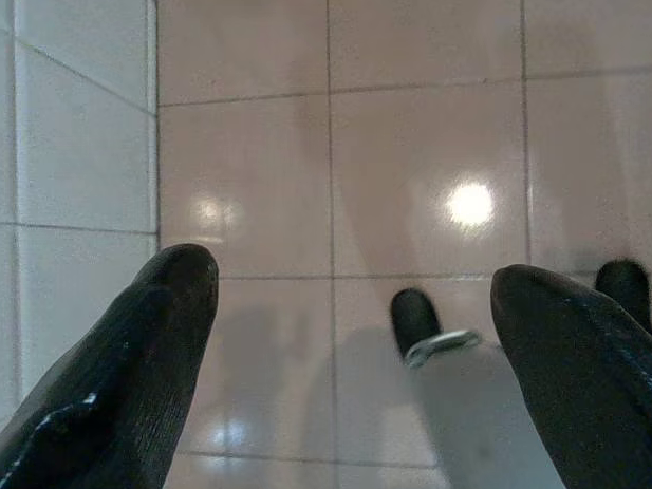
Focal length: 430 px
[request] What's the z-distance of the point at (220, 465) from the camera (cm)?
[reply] About 71.8 centimeters
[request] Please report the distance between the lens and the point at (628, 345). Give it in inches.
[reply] About 2.5 inches
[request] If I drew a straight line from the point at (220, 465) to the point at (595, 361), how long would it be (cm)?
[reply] About 77.2 centimeters
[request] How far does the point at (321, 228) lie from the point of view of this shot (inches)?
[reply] About 27.1 inches
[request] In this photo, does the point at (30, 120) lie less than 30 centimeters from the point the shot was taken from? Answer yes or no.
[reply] No
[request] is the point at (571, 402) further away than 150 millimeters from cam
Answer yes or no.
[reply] No
